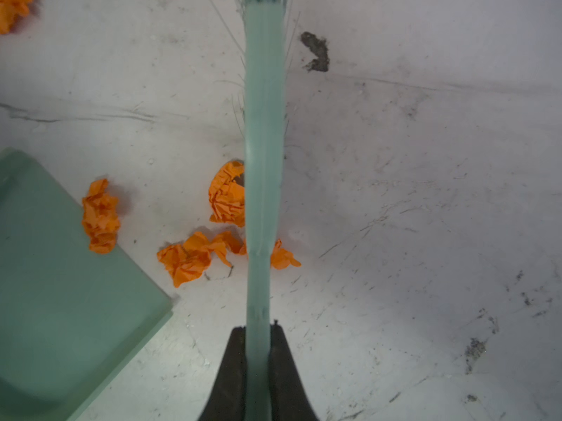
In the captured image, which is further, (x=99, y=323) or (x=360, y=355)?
(x=360, y=355)

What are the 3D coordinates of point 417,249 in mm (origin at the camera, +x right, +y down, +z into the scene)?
(106, 29, 201)

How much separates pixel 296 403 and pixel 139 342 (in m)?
0.143

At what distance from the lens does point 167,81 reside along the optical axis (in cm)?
15.9

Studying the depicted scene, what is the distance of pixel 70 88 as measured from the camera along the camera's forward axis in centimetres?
14.5

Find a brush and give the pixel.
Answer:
(264, 146)

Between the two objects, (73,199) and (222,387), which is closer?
(222,387)

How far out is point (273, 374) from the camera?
2.80 inches

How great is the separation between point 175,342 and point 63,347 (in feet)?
0.239

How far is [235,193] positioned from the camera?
165mm

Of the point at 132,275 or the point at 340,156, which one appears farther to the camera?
the point at 340,156

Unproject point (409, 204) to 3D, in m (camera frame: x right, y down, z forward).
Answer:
(0.099, -0.005, 0.200)

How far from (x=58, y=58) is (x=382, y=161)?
0.245 meters

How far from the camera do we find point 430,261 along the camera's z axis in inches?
8.01

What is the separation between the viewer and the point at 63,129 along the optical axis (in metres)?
0.144

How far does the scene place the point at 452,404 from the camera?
0.680 ft

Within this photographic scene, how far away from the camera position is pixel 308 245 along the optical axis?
182mm

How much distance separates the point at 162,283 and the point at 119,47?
159 mm
